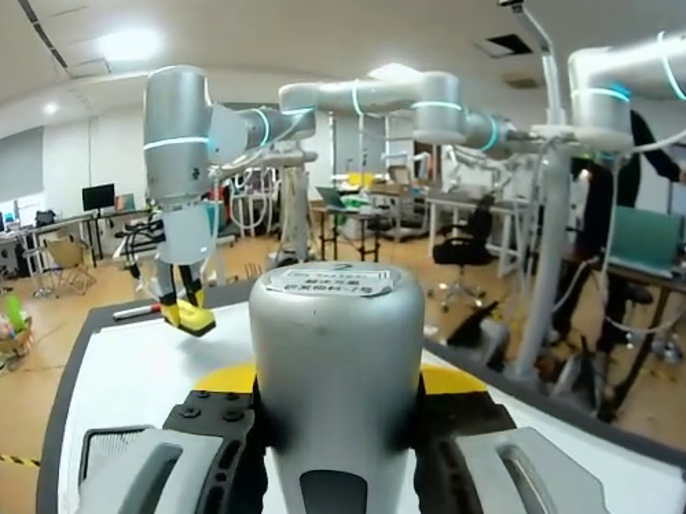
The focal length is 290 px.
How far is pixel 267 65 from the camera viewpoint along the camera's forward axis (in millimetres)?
3236

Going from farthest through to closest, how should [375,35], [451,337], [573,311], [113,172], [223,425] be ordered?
[113,172] → [375,35] → [573,311] → [451,337] → [223,425]

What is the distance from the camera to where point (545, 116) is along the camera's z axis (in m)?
3.285

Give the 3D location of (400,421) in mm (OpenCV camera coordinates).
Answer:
(17, 49, 76)

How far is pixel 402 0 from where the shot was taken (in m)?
1.756

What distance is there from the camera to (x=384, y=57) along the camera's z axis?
10.178 feet

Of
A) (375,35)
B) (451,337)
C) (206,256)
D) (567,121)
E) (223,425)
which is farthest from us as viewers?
(375,35)

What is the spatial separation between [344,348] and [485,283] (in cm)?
299.9

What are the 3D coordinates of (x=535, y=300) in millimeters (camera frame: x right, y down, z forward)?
(717, 172, 912)

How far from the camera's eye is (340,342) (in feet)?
0.220

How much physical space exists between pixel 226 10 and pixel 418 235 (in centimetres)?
412.7

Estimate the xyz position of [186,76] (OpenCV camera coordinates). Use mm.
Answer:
(-210, -236, 290)

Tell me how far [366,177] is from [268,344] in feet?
16.560

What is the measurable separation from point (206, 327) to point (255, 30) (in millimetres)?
3129

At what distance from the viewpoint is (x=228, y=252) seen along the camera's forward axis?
12.619ft

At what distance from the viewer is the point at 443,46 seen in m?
2.589

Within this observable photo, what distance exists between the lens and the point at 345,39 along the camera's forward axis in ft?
8.559

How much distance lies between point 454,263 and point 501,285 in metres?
0.892

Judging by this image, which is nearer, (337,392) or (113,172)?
(337,392)

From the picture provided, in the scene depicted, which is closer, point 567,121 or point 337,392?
point 337,392

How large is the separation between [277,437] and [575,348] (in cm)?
219.0

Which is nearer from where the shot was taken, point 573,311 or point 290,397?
point 290,397

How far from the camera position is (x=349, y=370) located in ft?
0.223
